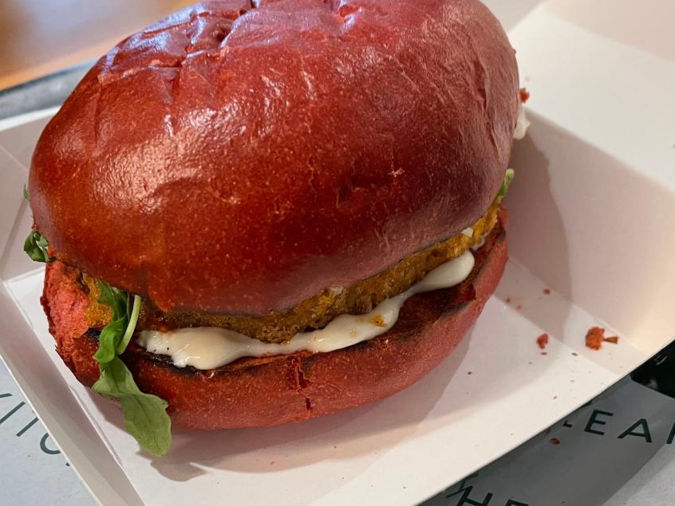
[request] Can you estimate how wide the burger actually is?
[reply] about 11.9 centimeters
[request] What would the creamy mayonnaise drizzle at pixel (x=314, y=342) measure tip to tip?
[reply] about 7.4 centimeters
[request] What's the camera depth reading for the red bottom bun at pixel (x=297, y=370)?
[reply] about 22.7 centimeters
